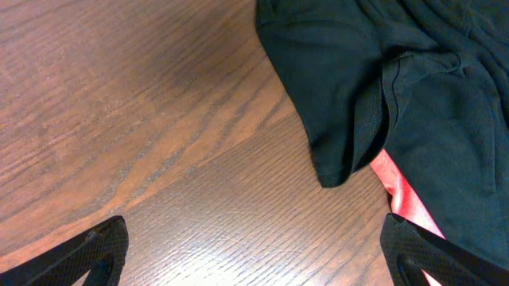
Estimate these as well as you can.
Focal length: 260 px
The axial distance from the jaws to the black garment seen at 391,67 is 17.2 centimetres.
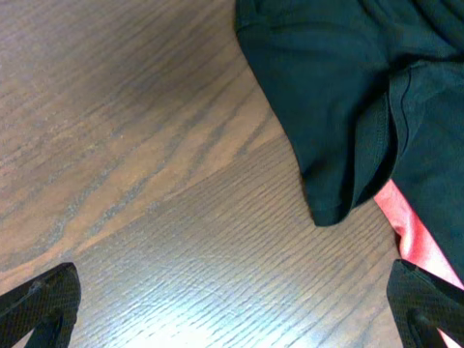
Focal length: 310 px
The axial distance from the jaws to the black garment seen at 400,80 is 17.2 centimetres.
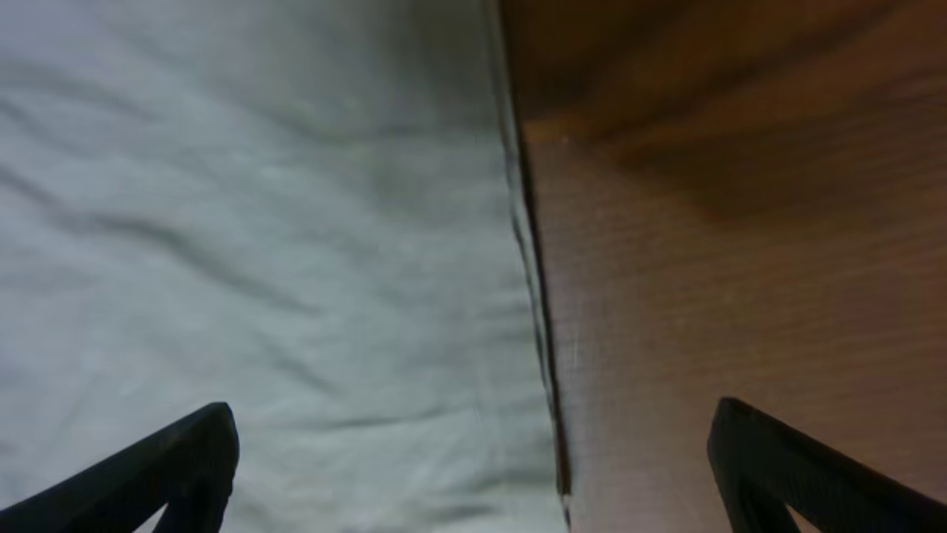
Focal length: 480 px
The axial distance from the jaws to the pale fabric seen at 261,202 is 7.0 centimetres.
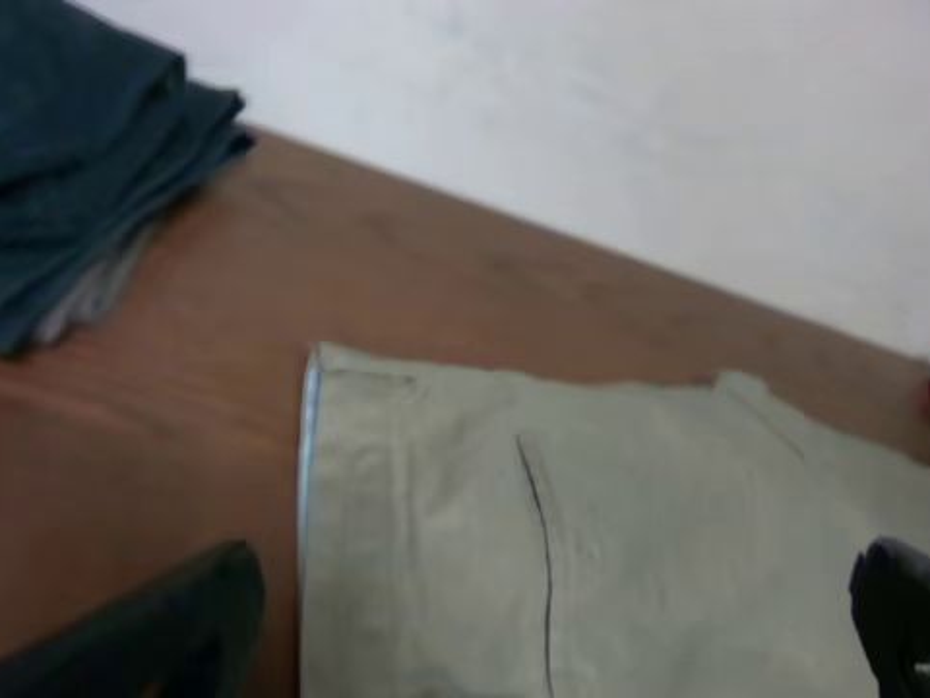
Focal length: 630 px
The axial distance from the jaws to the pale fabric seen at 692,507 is 25.5 centimetres.
